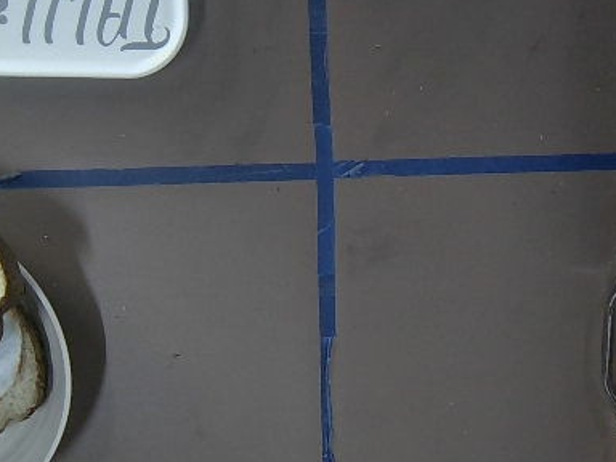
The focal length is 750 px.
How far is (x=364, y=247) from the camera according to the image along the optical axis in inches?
17.65

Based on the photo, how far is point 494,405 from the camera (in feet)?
1.517

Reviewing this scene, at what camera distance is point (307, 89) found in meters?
0.436

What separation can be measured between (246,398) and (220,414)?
19mm

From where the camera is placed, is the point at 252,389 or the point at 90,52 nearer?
the point at 90,52

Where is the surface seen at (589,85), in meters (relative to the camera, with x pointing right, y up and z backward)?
(0.165, 0.085, -0.436)

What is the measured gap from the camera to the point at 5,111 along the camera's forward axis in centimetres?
43.7

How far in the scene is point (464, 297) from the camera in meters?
0.453

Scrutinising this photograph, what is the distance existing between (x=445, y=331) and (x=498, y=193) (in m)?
0.090

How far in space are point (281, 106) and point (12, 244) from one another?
0.584 ft

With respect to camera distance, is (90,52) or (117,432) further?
(117,432)

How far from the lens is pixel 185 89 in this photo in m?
0.435

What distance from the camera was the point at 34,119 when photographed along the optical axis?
438 mm

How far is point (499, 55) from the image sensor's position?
434 millimetres

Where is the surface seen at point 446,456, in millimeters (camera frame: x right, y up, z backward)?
(89, -145, -467)

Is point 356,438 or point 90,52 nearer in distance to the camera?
point 90,52

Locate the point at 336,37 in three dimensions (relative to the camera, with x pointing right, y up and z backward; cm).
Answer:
(1.6, 10.9, -43.2)

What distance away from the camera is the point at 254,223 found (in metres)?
0.446

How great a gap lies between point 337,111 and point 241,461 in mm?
225

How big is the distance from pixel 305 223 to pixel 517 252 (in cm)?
13.0

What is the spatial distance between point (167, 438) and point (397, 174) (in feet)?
0.712
